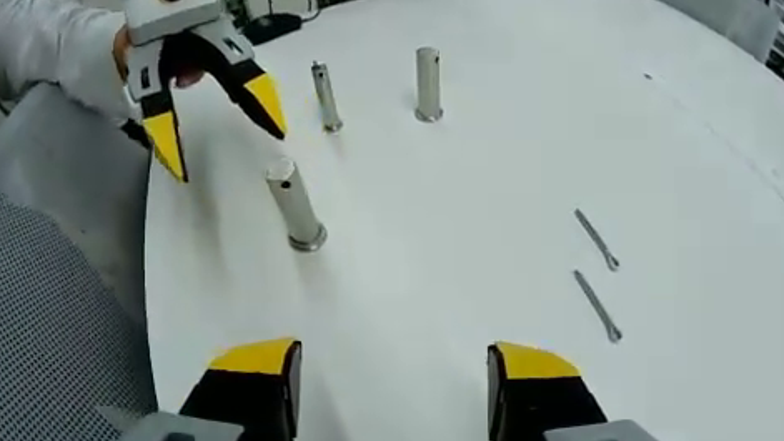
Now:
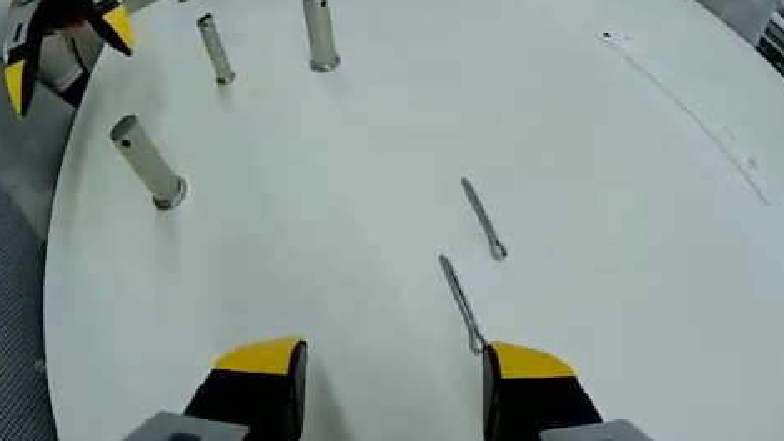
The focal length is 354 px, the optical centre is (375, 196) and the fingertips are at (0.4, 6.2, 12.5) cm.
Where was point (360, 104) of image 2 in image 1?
[466, 149]
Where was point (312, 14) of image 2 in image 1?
[424, 68]
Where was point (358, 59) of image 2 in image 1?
[455, 105]
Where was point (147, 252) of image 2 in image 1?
[295, 294]
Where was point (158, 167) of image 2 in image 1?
[305, 209]
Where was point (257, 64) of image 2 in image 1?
[359, 112]
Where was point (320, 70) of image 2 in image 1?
[426, 121]
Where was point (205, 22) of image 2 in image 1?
[319, 71]
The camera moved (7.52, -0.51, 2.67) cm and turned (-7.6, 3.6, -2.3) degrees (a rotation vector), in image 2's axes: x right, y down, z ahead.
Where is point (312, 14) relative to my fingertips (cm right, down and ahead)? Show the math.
Match in image 1: (424, 68)
Lens distortion: too large to triangulate
Depth ≈ 23.5 cm
Right of the camera ≈ -4.7 cm
Down from the camera ≈ -13.6 cm
Offset = (right, down, depth) - fingertips = (-4.7, -13.6, 23.5) - (0.4, 6.2, 12.5) = (-5.1, -19.8, 11.0) cm
If I closed now, would that point be between the fingertips? no
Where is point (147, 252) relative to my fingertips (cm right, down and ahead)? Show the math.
Match in image 1: (295, 294)
Lens distortion: too large to triangulate
Depth ≈ 18.3 cm
Right of the camera ≈ -14.1 cm
Down from the camera ≈ 3.4 cm
Offset = (right, down, depth) - fingertips = (-14.1, 3.4, 18.3) - (0.4, 6.2, 12.5) = (-14.5, -2.8, 5.8) cm
If I closed now, would that point be between the fingertips? no
